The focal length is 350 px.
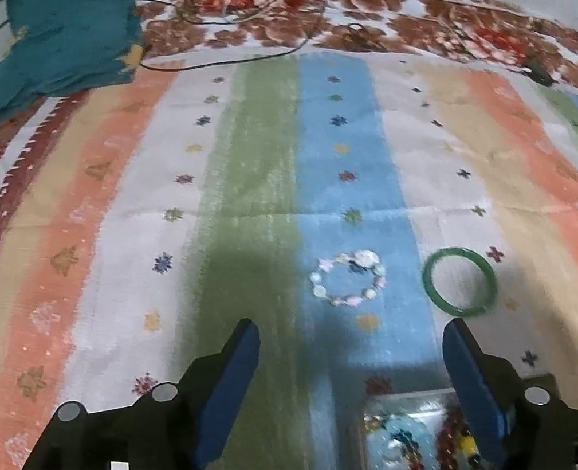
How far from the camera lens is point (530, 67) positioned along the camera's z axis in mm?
605

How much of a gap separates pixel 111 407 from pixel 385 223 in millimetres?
307

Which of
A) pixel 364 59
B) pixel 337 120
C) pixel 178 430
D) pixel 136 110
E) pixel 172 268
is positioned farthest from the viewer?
pixel 364 59

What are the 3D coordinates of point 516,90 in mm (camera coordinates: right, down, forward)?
(434, -292, 542)

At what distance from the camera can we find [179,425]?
0.234 ft

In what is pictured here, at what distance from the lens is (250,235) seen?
0.34 meters

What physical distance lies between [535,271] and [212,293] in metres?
0.32

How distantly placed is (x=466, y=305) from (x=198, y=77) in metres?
0.53

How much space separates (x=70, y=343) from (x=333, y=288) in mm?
252

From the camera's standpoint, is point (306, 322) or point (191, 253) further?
point (191, 253)

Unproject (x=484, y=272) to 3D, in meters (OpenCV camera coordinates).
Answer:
(0.187, 0.036, 0.299)

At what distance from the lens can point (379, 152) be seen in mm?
414

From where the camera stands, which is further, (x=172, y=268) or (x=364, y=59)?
(x=364, y=59)

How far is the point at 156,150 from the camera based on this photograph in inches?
16.86

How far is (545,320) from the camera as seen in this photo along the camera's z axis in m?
0.26

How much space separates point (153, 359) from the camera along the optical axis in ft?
0.86

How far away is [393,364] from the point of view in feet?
0.84
